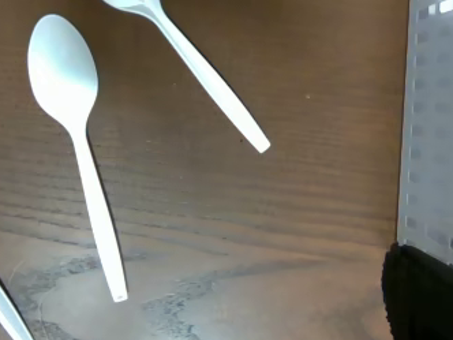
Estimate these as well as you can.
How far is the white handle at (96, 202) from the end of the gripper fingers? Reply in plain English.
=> Distance from the claw tips to the white handle at (96, 202) is estimated at 6.6 inches.
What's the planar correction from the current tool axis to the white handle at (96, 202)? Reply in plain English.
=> The sideways and vertical offset from the gripper's axis to the white handle at (96, 202) is 1.7 inches to the left and 3.4 inches down.
